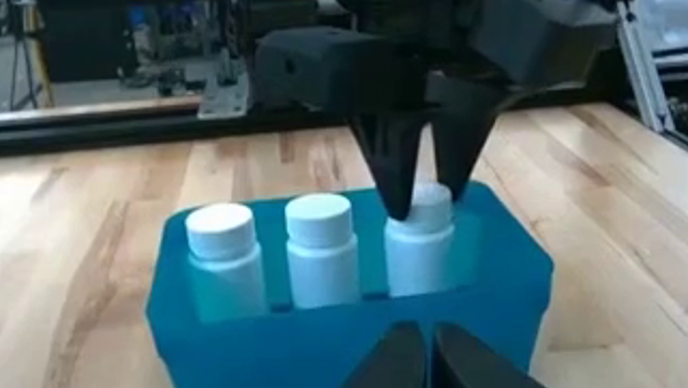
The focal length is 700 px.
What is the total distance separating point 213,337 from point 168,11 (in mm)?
835

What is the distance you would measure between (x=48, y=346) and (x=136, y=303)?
5.9 centimetres

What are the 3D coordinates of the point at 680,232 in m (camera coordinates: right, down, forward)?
(0.232, 0.027, 0.470)

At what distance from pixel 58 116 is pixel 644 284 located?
0.602m

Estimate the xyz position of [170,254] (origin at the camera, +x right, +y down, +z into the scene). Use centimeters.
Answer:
(-9.4, 3.3, 38.0)

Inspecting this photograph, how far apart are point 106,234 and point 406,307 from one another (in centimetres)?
29.9

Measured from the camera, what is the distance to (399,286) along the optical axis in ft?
1.242

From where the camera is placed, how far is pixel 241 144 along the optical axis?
681 millimetres

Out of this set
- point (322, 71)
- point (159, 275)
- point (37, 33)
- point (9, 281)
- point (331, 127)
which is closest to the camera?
point (322, 71)

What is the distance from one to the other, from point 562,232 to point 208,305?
0.828 ft

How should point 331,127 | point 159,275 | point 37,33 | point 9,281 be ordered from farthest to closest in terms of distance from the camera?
point 37,33 → point 331,127 → point 9,281 → point 159,275

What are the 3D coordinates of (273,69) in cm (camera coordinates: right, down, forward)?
(-3.1, -5.4, 30.8)

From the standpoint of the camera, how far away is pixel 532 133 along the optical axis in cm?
66.5

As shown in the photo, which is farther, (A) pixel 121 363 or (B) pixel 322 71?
(A) pixel 121 363

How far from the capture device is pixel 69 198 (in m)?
0.593

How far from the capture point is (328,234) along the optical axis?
367 millimetres

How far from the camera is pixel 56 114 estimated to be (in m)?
0.754

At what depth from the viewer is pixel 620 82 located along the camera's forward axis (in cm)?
73.1

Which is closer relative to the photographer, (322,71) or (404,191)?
(322,71)

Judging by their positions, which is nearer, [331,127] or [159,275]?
[159,275]

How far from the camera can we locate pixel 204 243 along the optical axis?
36.8 cm

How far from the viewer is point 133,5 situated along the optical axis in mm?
1043

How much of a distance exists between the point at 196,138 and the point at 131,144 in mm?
64
